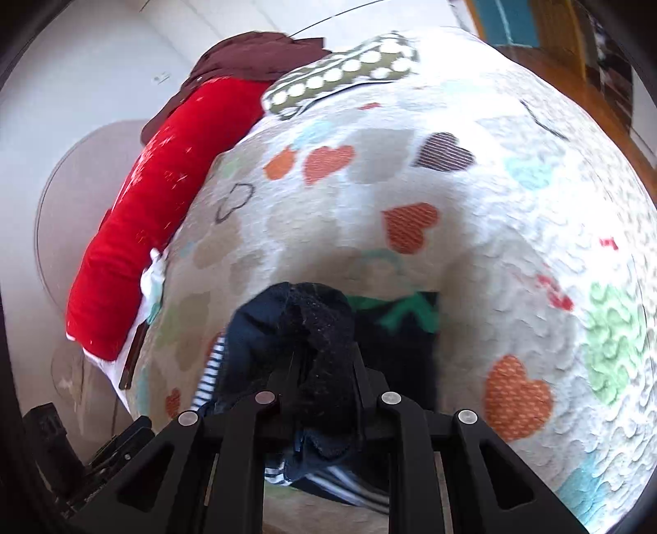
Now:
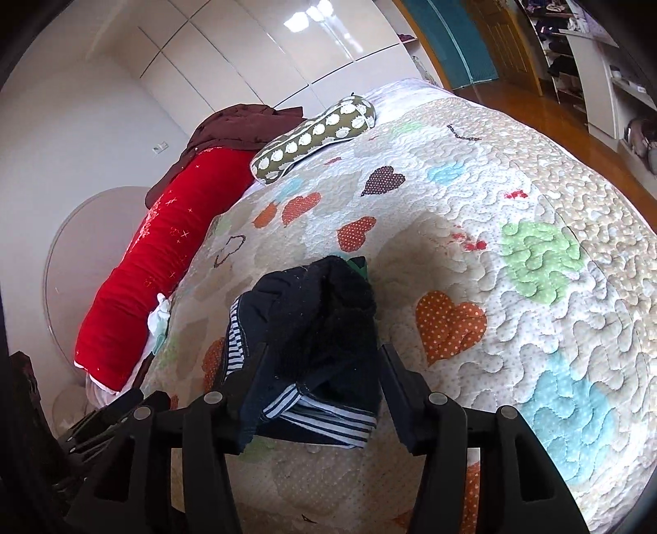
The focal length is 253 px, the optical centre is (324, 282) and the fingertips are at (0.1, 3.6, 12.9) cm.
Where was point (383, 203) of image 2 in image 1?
[448, 188]
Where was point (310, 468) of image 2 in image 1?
[340, 518]
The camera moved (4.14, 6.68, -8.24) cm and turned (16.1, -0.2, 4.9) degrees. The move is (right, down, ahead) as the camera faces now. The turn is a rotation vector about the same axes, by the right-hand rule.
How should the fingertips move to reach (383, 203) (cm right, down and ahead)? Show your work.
Same point in image 1: (448, 188)
Lens distortion: too large to triangulate
Depth by eye ≈ 32.5 cm
Right of the camera ≈ 8.1 cm
Down from the camera ≈ -10.8 cm
From the fingertips = (right, down, depth) − fingertips = (8.1, -10.8, 32.5) − (0.1, 3.6, 12.9) = (8.0, -14.4, 19.6) cm
Would closing now pinch that exact spot? no
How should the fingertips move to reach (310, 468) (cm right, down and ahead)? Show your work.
Same point in image 1: (340, 518)
Lens distortion: too large to triangulate
Depth by eye ≈ 15.7 cm
Right of the camera ≈ -1.1 cm
Down from the camera ≈ 14.4 cm
From the fingertips = (right, down, depth) − fingertips = (-1.1, 14.4, 15.7) − (0.1, 3.6, 12.9) = (-1.2, 10.8, 2.8) cm
Would closing now pinch that exact spot? no
